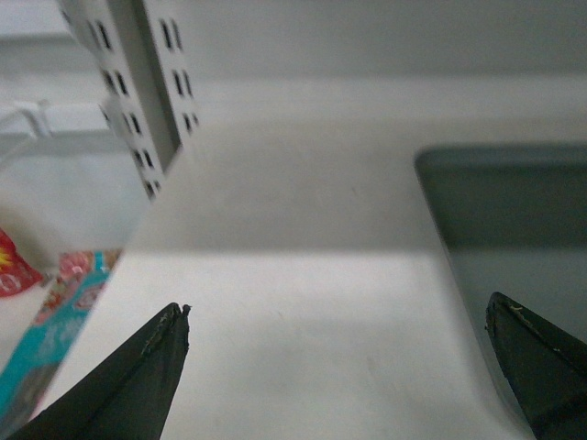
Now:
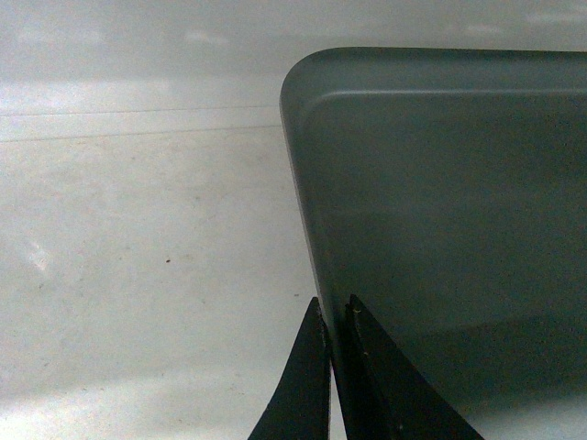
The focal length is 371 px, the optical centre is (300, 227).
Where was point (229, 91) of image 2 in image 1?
[392, 90]
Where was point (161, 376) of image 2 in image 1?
[356, 249]
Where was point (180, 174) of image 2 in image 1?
[354, 144]
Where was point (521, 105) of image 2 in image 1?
out of view
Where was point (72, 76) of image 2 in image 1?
[288, 76]
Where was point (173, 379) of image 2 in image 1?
[365, 252]
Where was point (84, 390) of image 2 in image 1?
[306, 250]
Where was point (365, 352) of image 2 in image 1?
on the gripper
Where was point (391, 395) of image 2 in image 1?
on the gripper
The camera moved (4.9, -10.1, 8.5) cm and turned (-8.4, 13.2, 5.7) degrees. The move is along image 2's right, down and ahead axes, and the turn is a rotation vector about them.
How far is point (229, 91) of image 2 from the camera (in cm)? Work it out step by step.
Same point in image 1: (392, 90)
Lens distortion: small
Without the rotation = (392, 90) rotated by (8.4, -13.2, -5.7) degrees = (291, 24)
Shift in y = 24 - 91 = -67 px
Pixels from centre = 24 - 227 = -203 px
Depth = (focal length × move down - pixels from centre × move ahead) / shift = (371 × (-10.1) - (-203) × 8.5) / (-67) = (-3747.1 - (-1725.5)) / (-67) = -2021.6 / (-67) = 30.2 cm
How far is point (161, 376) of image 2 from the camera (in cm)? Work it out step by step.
Same point in image 1: (356, 249)
Lens distortion: small
Without the rotation = (356, 249) rotated by (8.4, -13.2, -5.7) degrees = (269, 193)
Shift in y = 193 - 376 = -183 px
Pixels from centre = 193 - 227 = -34 px
Depth = (focal length × move down - pixels from centre × move ahead) / shift = (371 × (-10.1) - (-34) × 8.5) / (-183) = (-3747.1 - (-289)) / (-183) = -3458.1 / (-183) = 18.9 cm
